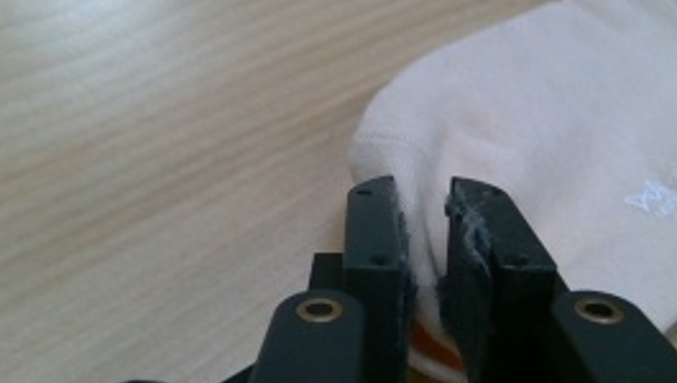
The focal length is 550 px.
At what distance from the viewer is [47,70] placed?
0.474 ft

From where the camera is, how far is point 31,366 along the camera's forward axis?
0.102 m

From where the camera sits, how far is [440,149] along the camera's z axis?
10.9 centimetres

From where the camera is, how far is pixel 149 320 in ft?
0.360

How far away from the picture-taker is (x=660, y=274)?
0.367 ft

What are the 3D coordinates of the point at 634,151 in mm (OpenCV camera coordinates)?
(74, -10, 135)

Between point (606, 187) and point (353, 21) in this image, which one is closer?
point (606, 187)

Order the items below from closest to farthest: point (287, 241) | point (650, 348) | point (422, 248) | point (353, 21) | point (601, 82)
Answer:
point (650, 348) < point (422, 248) < point (287, 241) < point (601, 82) < point (353, 21)

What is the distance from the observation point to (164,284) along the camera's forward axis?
4.51 inches

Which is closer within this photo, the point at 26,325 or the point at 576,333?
the point at 576,333

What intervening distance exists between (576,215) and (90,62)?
12.6cm

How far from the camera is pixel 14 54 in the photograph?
5.75 inches

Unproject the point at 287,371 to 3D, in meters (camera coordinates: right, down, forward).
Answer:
(-0.006, 0.020, 0.061)

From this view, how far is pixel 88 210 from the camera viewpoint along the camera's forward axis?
0.122 m

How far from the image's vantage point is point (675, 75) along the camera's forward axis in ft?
0.498

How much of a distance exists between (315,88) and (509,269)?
9.4 centimetres

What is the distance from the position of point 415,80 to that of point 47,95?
9.0cm

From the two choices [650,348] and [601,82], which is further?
[601,82]

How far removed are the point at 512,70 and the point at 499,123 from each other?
2.2cm

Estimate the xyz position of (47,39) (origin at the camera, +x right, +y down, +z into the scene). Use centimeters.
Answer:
(-7.6, -4.0, 15.1)

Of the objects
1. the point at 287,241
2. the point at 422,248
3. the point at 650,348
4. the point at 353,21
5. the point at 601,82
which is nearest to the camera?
the point at 650,348

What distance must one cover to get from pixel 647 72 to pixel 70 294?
0.155 m
